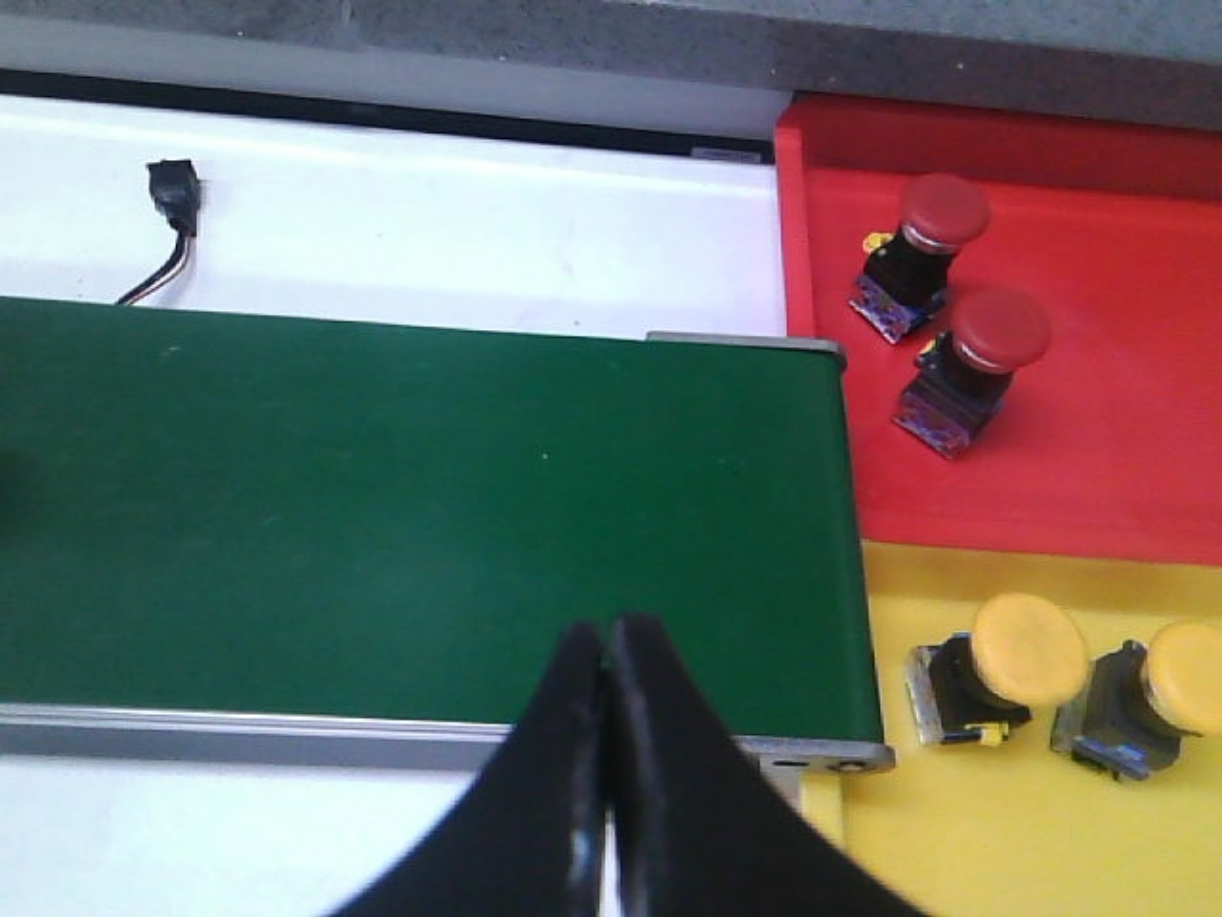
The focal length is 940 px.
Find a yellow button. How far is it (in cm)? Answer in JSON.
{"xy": [1028, 650], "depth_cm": 30.1}
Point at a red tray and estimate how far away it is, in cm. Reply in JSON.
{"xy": [1096, 463], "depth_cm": 42.4}
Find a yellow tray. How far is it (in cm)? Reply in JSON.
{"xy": [1012, 830], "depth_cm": 34.4}
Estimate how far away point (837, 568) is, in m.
0.323
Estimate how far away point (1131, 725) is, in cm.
32.5
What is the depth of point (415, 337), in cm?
35.5
